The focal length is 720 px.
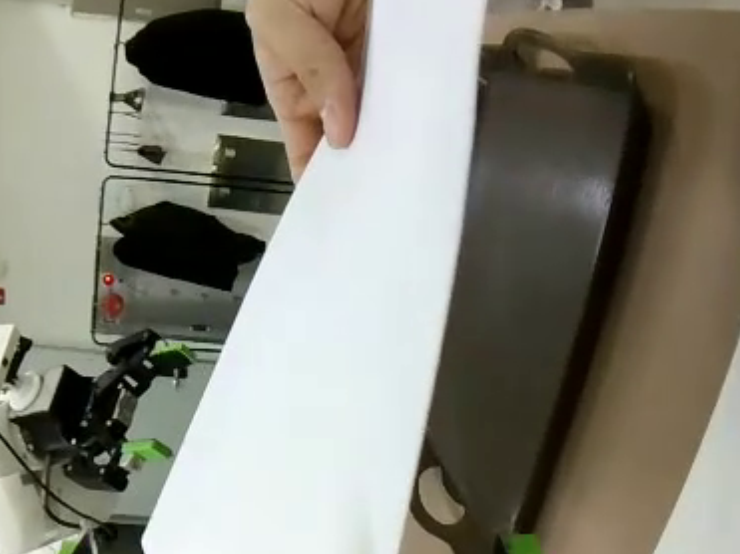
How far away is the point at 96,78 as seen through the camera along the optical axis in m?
3.644

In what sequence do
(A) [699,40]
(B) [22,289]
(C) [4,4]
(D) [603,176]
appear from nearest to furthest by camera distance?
(A) [699,40] → (D) [603,176] → (C) [4,4] → (B) [22,289]

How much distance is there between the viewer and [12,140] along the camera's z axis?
3.652m

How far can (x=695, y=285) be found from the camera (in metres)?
0.364

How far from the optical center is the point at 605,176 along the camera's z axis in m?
0.450

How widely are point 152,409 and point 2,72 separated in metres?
2.241

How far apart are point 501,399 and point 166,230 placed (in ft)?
11.424

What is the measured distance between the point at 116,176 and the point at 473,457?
3.638 meters

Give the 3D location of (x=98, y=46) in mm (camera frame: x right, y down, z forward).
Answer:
(-1443, -1279, 3594)

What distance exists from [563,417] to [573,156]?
7.05 inches

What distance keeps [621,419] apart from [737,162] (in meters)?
0.169

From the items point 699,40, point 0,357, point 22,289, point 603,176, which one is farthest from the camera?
point 22,289

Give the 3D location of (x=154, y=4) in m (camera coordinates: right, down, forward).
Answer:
(-1.120, -1.482, 3.565)

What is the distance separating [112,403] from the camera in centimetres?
60.8

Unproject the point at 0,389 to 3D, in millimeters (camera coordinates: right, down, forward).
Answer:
(-325, 97, 573)

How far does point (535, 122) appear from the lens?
54.8 cm

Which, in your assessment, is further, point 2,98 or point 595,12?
point 2,98

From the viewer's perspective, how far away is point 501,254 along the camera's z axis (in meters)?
0.592

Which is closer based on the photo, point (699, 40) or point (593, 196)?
point (699, 40)

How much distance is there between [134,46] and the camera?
3387 mm

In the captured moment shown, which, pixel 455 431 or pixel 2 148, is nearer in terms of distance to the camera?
pixel 455 431

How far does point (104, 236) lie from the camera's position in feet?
12.898

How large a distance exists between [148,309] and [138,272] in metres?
0.245
